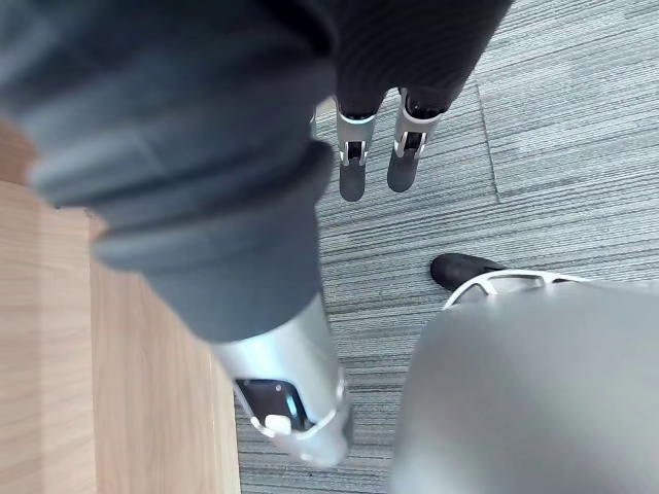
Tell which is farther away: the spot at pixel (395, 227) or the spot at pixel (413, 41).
spot at pixel (395, 227)

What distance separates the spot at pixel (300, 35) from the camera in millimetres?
39

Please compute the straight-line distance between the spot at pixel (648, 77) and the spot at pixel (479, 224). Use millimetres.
337

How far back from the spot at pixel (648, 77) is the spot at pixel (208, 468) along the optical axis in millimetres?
158

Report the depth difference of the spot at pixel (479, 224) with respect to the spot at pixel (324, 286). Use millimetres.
-102

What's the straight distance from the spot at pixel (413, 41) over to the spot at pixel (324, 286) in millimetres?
605

